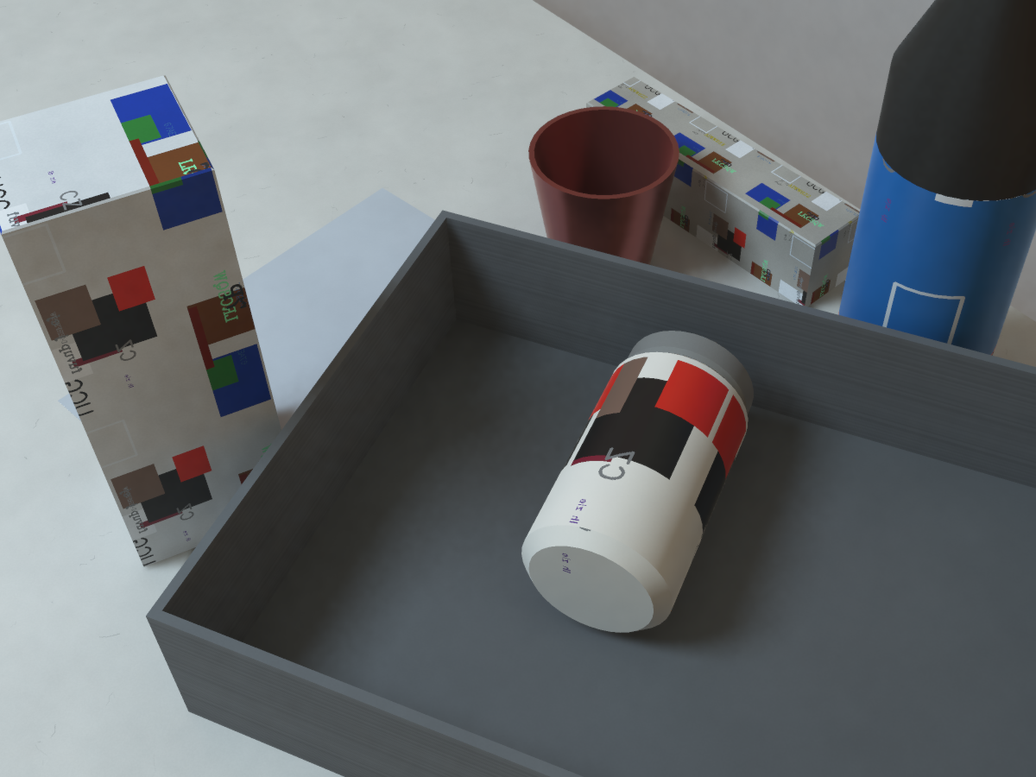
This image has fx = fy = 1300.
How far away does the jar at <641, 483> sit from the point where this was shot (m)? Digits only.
0.54
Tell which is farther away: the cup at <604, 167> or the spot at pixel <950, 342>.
cup at <604, 167>
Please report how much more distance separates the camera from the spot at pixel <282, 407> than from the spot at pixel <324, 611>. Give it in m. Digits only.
0.09
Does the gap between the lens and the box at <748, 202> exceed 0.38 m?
yes
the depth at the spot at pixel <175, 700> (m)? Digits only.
0.56
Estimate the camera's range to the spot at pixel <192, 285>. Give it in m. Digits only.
0.51
